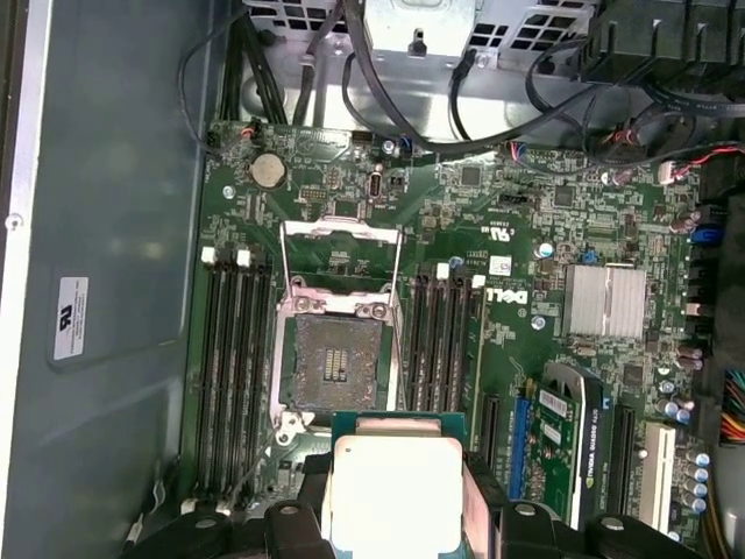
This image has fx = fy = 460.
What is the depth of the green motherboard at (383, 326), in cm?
28.1
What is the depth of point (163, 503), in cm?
26.3
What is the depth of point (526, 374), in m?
0.281
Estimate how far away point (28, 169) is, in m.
0.131
